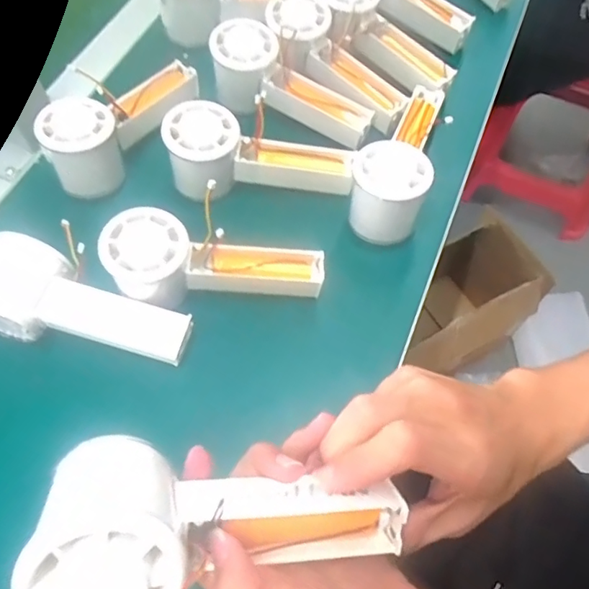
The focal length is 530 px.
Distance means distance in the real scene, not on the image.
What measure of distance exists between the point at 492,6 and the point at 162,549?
1.988 ft

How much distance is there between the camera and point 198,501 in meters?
0.220

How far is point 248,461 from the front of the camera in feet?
0.810

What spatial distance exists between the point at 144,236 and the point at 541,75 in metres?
0.929

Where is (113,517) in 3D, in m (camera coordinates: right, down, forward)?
(-0.064, 0.078, 0.188)

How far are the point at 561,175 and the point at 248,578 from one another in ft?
5.004

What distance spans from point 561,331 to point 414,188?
947mm

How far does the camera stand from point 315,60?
475 mm

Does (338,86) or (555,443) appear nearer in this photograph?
(555,443)

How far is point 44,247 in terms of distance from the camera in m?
0.367

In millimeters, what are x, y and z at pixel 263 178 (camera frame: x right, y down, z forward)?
(-25, -94, 432)

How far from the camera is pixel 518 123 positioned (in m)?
1.377

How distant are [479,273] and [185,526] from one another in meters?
1.046

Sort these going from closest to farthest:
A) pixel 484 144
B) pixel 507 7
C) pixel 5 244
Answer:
pixel 5 244 < pixel 507 7 < pixel 484 144

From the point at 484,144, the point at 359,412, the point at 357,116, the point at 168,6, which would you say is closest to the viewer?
the point at 359,412

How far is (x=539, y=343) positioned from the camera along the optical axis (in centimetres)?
116.6

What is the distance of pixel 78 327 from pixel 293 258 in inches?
6.09

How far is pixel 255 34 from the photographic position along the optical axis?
45.1cm

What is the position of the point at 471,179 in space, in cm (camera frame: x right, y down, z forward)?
(41.3, -26.7, 124.2)

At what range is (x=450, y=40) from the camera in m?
0.526

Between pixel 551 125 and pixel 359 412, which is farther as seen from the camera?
pixel 551 125

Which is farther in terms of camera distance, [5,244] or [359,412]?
[5,244]

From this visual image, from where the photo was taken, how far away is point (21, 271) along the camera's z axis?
0.355 m
